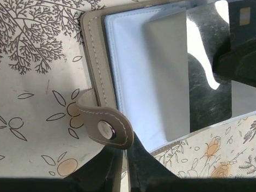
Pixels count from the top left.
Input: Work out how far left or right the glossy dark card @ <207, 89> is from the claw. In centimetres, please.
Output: right 5.7
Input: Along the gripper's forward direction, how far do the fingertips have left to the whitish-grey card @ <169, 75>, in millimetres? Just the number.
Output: 28
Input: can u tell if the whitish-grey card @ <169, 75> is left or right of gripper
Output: right
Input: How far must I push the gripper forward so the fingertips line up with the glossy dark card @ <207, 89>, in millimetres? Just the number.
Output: 33
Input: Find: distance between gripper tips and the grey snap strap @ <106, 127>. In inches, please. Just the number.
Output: 1.2
